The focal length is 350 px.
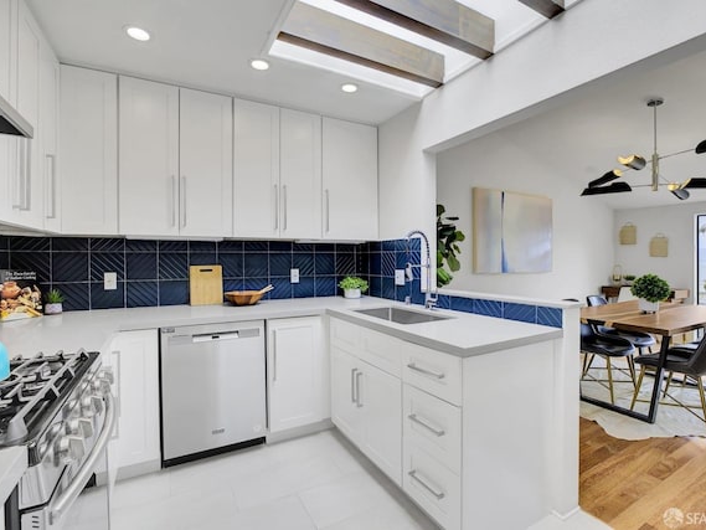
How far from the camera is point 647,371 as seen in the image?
148 inches

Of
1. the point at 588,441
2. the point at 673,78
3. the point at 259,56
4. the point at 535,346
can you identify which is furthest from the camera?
the point at 673,78

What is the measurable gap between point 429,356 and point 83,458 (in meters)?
1.26

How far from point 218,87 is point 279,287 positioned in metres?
1.54

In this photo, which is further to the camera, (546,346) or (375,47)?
(375,47)

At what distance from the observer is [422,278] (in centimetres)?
257

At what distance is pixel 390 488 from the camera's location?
195cm

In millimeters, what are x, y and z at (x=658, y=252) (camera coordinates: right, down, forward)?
(5164, -209, 6035)

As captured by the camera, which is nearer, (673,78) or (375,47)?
(375,47)

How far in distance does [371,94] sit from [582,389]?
10.6 ft

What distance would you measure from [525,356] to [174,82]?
2.60 meters

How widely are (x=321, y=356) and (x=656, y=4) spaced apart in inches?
94.9

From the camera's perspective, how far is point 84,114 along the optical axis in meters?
2.08

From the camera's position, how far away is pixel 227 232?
8.07 ft

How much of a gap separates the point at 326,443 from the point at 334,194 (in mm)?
1845

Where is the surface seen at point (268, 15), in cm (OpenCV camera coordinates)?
(-40, -118, 167)

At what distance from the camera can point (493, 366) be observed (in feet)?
5.00

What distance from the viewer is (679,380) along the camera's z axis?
11.5 ft

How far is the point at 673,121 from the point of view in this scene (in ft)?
11.8

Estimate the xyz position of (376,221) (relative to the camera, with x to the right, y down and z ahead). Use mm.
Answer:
(202, -374, 3051)

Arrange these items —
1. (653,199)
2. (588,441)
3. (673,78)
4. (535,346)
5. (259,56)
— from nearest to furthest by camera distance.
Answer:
(535,346) < (259,56) < (588,441) < (673,78) < (653,199)

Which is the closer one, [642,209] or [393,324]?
[393,324]

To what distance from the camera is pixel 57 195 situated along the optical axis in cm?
198
